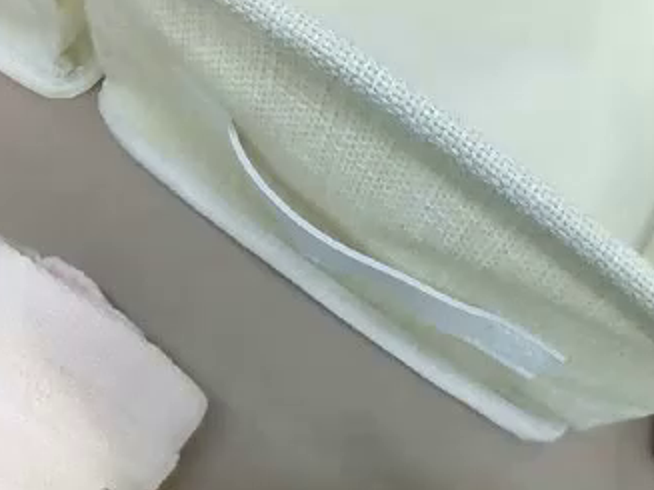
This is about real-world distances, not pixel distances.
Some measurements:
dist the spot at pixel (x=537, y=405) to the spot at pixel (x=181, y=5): 17 cm
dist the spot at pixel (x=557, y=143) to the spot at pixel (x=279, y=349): 14 cm
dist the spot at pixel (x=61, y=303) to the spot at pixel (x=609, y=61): 25 cm
